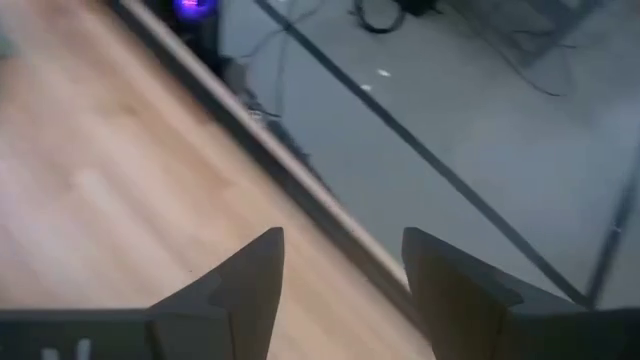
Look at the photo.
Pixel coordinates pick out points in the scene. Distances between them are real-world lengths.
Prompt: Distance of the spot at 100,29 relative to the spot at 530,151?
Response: roughly 2.057 m

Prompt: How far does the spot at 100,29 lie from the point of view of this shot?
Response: roughly 0.403 m

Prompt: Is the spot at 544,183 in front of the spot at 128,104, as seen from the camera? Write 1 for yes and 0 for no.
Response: 0

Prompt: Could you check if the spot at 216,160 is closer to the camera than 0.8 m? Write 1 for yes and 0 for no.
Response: 1

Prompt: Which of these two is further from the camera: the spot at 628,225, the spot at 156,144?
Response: the spot at 628,225

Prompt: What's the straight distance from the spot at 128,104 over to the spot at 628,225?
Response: roughly 2.463 m

